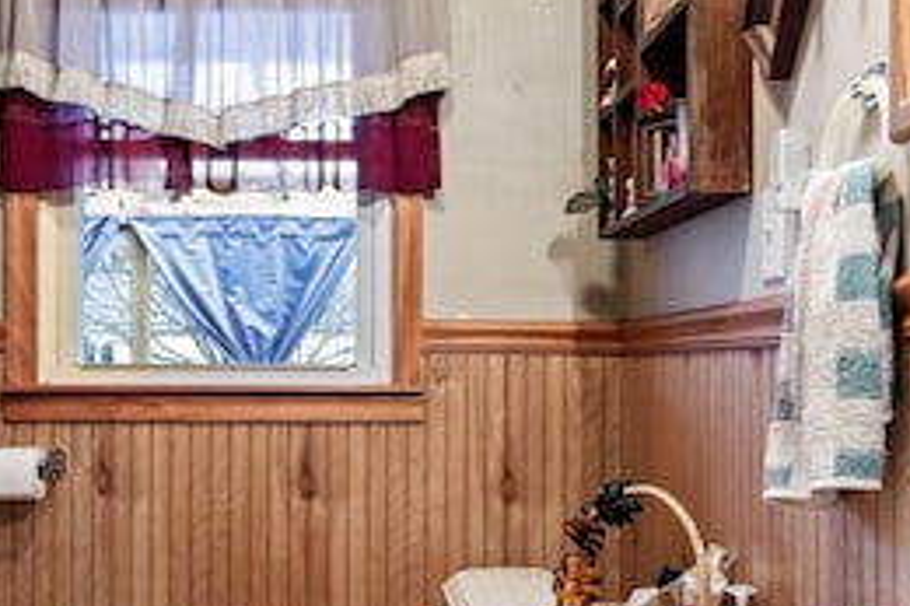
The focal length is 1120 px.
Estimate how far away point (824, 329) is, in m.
1.17
